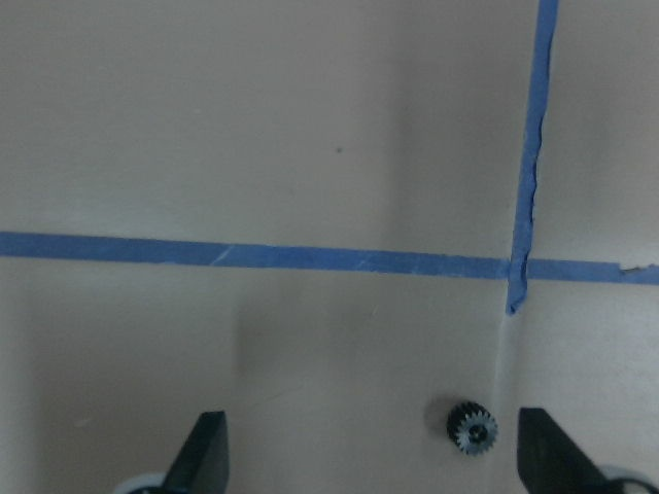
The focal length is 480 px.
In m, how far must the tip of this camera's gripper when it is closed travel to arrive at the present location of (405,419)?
0.075

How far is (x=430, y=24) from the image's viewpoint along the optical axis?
21.3 cm

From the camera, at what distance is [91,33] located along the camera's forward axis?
0.191 metres

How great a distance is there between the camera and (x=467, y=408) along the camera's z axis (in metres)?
0.229

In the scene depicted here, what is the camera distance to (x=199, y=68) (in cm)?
19.9

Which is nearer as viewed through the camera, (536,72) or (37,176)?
(37,176)

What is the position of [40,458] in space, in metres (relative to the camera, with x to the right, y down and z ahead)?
(-0.124, 0.089, 0.202)

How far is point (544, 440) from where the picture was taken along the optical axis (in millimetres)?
126

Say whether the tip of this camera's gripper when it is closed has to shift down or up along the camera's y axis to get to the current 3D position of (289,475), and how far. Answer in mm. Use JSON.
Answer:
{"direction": "down", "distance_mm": 47}

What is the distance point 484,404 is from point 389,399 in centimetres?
4.8

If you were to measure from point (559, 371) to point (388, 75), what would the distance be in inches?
6.53

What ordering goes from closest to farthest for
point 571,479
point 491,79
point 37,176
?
point 571,479, point 37,176, point 491,79

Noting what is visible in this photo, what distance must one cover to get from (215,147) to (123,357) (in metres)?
0.098

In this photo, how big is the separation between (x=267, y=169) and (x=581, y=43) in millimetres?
160

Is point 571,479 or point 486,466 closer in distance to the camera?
point 571,479

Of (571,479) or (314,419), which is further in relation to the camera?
(314,419)

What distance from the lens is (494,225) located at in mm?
226

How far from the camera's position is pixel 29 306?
0.196m

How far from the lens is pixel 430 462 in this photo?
0.232 m

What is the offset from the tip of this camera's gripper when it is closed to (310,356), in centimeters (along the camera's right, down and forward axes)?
(-2.2, -0.8, 5.7)

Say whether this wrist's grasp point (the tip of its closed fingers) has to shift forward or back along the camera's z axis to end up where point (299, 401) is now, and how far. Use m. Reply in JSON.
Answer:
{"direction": "forward", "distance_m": 0.058}

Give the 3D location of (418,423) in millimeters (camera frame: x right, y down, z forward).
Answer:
(41, 84, 229)

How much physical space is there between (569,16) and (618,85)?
4.1 centimetres

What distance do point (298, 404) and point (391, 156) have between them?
0.395ft

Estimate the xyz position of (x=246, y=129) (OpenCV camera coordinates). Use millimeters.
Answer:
(-37, -51, 204)

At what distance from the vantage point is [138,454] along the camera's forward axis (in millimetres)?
208

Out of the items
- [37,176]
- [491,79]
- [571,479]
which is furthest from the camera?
[491,79]
